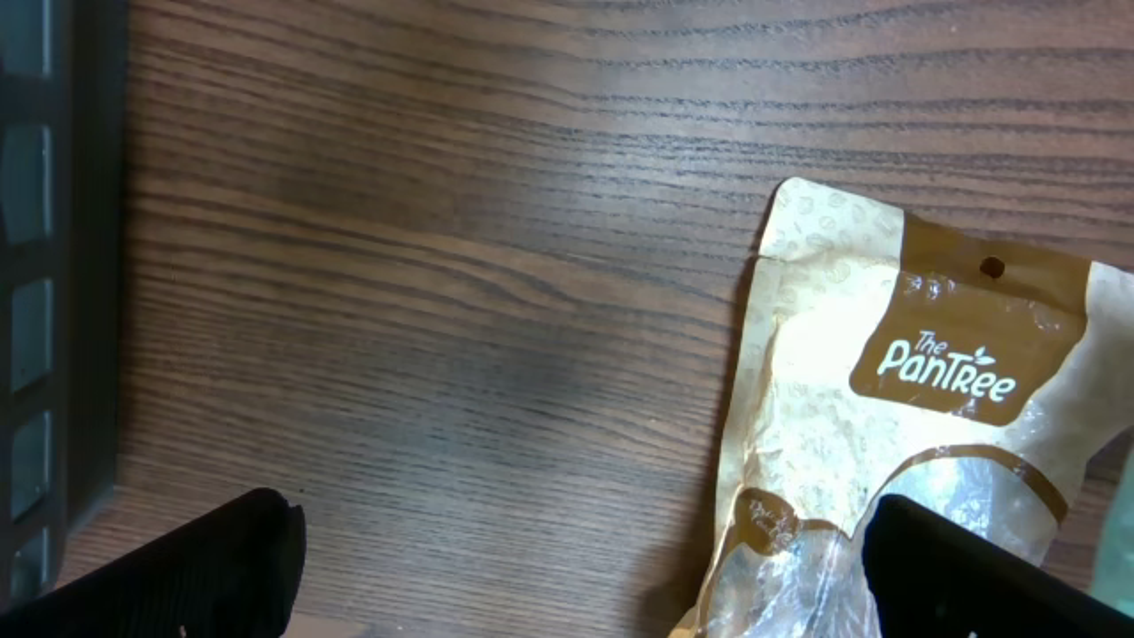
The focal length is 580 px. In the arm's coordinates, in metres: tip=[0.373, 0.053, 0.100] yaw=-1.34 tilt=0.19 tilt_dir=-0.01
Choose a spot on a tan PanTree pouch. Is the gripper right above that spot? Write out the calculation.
Tan PanTree pouch: at (934, 387)
Spot straight below the gripper: (551, 335)
Error right in the image: about 0.132 m
Error up in the image: about -0.016 m
Image right, in the arm's axes = (cos(yaw), sin(yaw)) = (cos(-1.34), sin(-1.34)) = (0.229, -0.973)
Image up, in the arm's axes = (-sin(yaw), cos(yaw)) = (0.973, 0.229)
Move = error right * image right + error up * image up = 0.132 * (0.229, -0.973) + (-0.016) * (0.973, 0.229) = (0.015, -0.132) m
Goal = tip + move = (0.373, 0.053) + (0.015, -0.132) = (0.388, -0.079) m
Distance to move = sqrt(0.015^2 + (-0.132)^2) = 0.133 m
Lined up (within 0.02 m)? 0.133 >= 0.02, so no
